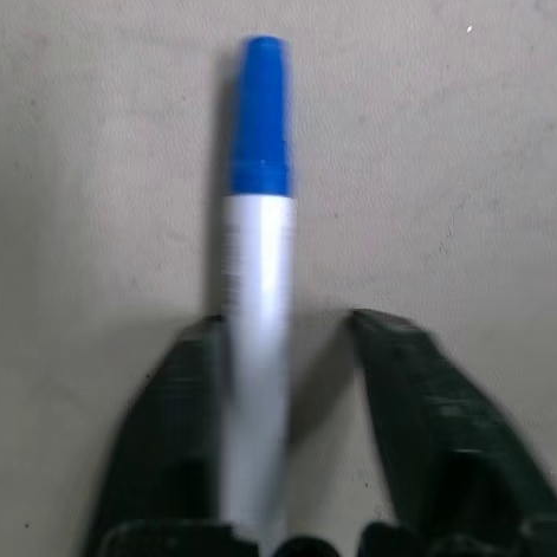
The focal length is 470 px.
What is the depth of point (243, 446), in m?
0.10
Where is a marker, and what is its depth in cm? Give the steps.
Position in the image: (259, 205)
Edges: (228, 295), (290, 296)
Size in pixels = sqrt((290 - 228)**2 + (296 - 295)**2) = 62 px
True size ~ 1.4 cm
Depth = focal length * true size / size in pixels = 470 * 1.4 / 62 = 10.6 cm
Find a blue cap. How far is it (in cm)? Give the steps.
Position in the image: (259, 155)
Edges: (261, 37), (261, 193)
Size in pixels = 193 - 37 = 156 px
True size ~ 3.3 cm
Depth = focal length * true size / size in pixels = 470 * 3.3 / 156 = 9.9 cm
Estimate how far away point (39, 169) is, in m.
0.10
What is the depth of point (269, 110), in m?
0.10
